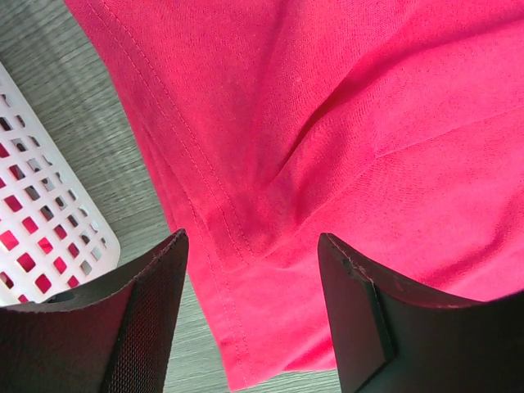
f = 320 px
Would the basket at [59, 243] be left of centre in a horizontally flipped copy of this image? no
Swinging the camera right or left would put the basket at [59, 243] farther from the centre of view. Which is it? right
